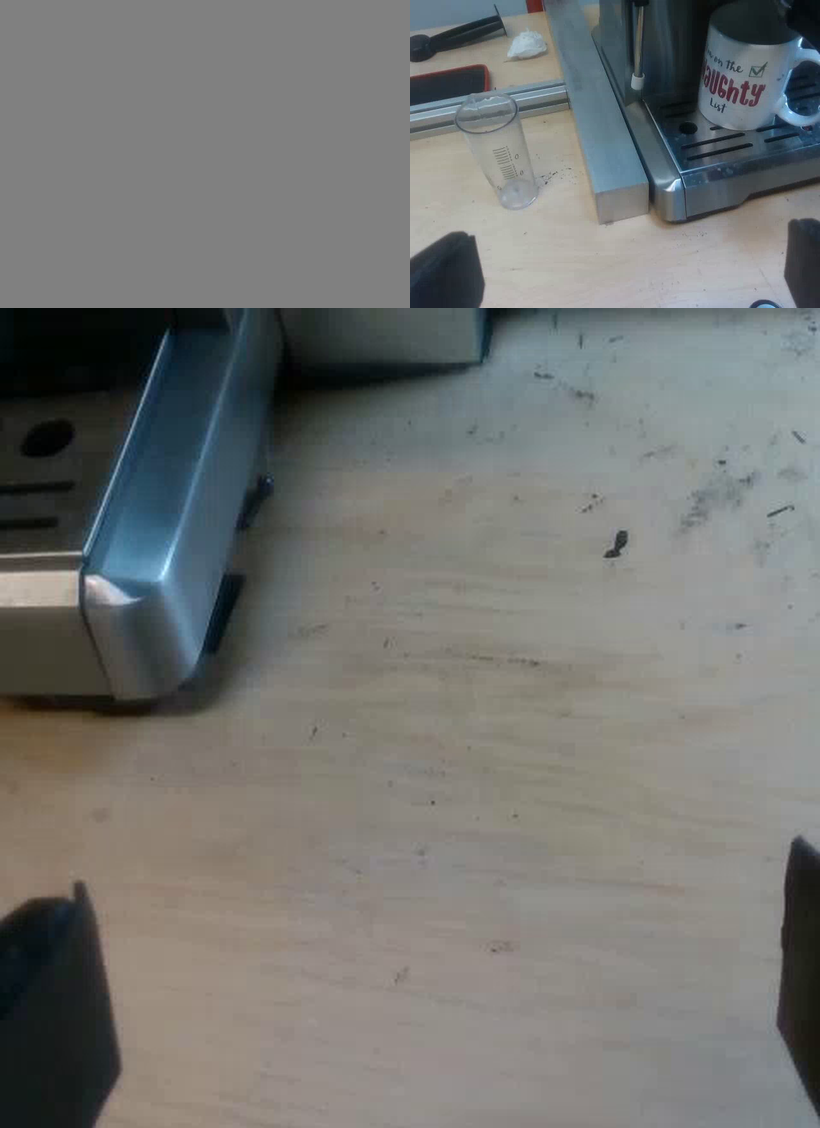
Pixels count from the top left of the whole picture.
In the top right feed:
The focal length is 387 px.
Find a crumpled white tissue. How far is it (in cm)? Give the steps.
Pixel: (526, 46)
Opposite edges: (508, 46), (545, 41)
Size in pixels = √((545 - 508)² + (46 - 41)²) = 37 px
Actual size ≈ 5.2 cm
Depth = focal length × actual size / size in pixels = 387 × 5.2 / 37 = 54.4 cm
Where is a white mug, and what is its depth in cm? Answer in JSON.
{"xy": [749, 80], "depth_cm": 33.3}
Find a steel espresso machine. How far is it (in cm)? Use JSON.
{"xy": [665, 58], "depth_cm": 38.7}
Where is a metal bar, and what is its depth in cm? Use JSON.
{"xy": [596, 123], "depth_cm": 40.6}
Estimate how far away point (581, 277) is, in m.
0.344
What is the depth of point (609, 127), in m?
0.400
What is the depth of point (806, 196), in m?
0.391
